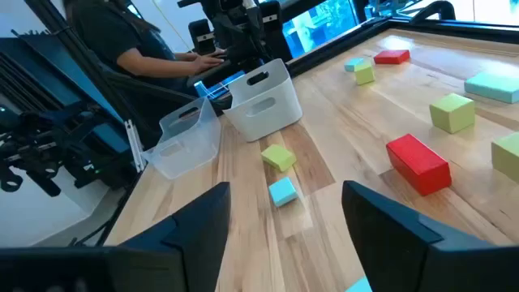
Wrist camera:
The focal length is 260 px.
[request] Horizontally speaking, is the teal block @ column 495, row 86 between the red block @ column 417, row 162 and the right edge of the image?
[reply] yes
[request] Would a gripper starting at the right edge of the image have more or less risk of hitting the red block @ column 417, row 162 than one at the left edge?
[reply] more
